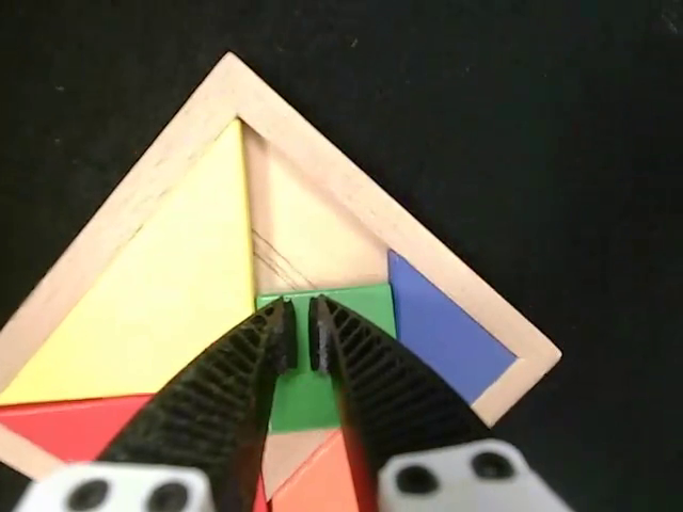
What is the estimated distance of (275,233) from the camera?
127 millimetres

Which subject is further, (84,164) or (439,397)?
(84,164)

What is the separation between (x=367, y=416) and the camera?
89 millimetres

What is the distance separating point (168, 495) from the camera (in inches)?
2.88

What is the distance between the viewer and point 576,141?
5.18 inches

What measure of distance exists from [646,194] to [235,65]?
117mm

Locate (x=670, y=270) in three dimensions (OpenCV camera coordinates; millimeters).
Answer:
(99, 6, 144)

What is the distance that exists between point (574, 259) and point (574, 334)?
2.3 centimetres

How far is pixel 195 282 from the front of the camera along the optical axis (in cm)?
12.2

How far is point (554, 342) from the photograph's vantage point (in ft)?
0.479

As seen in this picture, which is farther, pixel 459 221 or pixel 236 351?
pixel 459 221

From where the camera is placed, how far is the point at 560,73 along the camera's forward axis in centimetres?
12.7

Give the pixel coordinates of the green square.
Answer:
(368, 309)

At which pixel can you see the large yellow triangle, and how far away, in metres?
(161,299), 0.123 metres

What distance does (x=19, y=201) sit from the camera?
0.395ft

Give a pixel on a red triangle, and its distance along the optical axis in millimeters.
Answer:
[75,427], 129 millimeters

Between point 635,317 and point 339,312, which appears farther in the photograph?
point 635,317

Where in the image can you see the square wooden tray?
(320,160)

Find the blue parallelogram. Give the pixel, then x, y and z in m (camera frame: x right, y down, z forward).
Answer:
(448, 332), at (0.031, 0.023, 0.134)

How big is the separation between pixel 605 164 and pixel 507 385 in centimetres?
6.8

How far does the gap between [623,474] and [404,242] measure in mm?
115

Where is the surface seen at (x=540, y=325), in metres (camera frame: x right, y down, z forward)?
(0.061, 0.023, 0.144)
